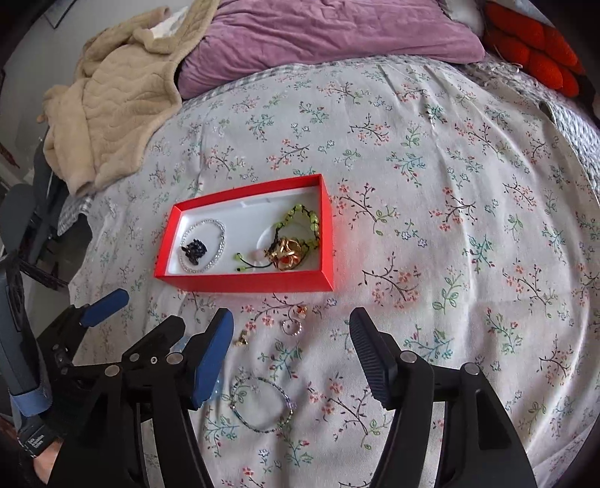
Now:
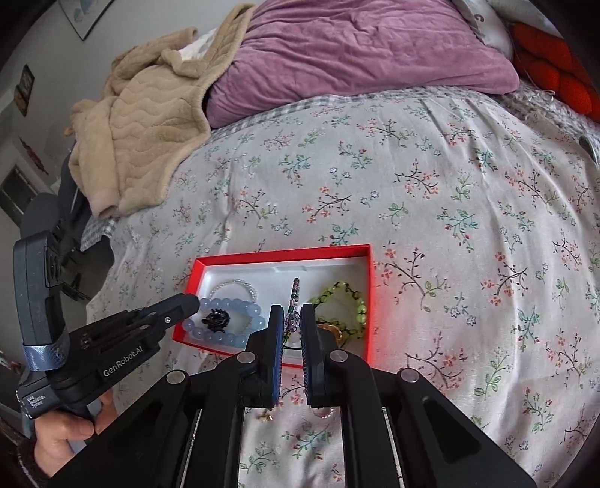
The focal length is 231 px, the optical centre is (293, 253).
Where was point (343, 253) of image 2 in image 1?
[299, 183]
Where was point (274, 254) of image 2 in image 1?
[241, 190]
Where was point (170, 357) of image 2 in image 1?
[151, 303]
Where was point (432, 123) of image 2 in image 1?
[387, 84]
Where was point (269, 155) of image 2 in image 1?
[237, 117]
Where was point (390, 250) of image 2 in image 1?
[343, 186]
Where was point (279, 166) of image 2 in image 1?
[246, 125]
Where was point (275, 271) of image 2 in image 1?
[243, 206]
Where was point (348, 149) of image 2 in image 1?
[308, 107]
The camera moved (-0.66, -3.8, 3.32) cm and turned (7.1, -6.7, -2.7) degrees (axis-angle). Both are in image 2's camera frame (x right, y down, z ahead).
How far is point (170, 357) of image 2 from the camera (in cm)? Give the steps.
In image 1: (151, 303)
Lens distortion: too large to triangulate
Depth by eye ≈ 23.6 cm
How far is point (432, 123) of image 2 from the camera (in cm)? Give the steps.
In image 1: (387, 84)
Lens distortion: too large to triangulate
Depth by eye ≈ 24.0 cm
